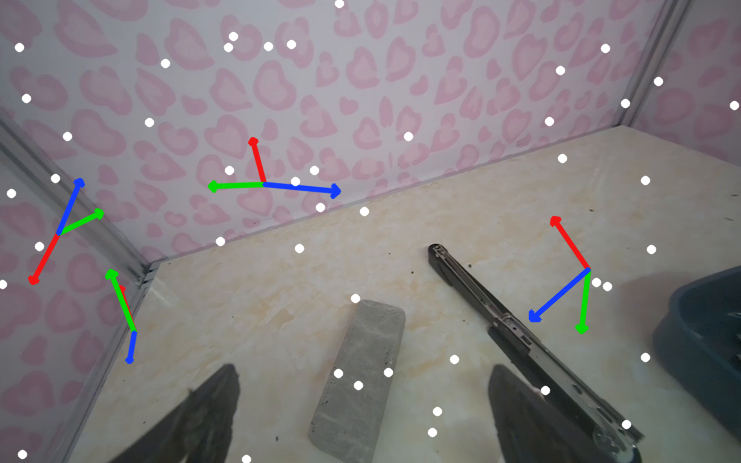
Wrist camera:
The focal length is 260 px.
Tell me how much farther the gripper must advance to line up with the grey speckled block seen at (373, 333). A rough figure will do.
It's 0.17 metres.
